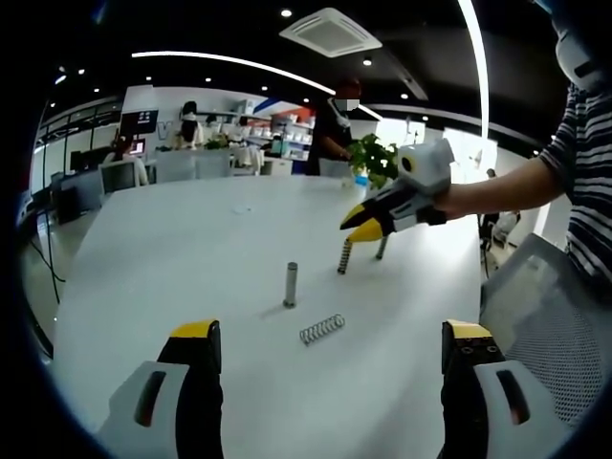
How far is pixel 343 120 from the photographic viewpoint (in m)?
1.359

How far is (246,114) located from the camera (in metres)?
4.080

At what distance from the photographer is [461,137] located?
11.014ft

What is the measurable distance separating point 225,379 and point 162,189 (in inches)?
33.00

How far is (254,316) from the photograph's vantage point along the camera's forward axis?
205 mm

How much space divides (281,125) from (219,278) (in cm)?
412.7

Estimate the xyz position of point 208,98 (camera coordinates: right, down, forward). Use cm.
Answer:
(-275.6, -327.2, 341.4)

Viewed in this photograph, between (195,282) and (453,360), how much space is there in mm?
287

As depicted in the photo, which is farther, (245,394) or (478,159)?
(478,159)

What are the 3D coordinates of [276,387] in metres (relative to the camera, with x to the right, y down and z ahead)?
(-0.040, 0.129, 0.133)

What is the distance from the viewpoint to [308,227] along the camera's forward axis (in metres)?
0.491

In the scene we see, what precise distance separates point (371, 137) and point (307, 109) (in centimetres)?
492.5

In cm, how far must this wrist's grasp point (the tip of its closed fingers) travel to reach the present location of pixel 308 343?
9.1

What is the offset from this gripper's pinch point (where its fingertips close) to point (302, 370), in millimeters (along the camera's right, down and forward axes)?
(-23, 65, 39)

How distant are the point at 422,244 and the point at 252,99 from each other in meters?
5.406

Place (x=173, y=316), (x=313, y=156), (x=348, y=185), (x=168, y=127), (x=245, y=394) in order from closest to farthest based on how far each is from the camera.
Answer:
(x=245, y=394) < (x=173, y=316) < (x=348, y=185) < (x=313, y=156) < (x=168, y=127)

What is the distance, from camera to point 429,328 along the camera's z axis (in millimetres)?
223

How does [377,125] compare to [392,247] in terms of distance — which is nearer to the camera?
[392,247]

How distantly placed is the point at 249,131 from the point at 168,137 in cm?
290.7

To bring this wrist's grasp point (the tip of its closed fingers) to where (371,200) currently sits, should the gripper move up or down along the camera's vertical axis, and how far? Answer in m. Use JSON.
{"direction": "up", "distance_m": 0.112}

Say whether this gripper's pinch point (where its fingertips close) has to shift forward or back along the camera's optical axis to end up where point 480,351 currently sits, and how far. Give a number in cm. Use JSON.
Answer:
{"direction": "back", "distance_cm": 5.5}

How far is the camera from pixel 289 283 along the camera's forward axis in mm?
222

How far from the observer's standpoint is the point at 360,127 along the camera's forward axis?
5.028 m

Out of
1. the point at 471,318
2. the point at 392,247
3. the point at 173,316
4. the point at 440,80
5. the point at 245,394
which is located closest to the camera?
the point at 245,394

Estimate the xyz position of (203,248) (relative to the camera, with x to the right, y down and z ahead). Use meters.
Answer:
(-0.215, 0.023, 0.313)

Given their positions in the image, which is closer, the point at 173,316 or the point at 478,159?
the point at 173,316

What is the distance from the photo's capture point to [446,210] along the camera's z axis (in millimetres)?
272
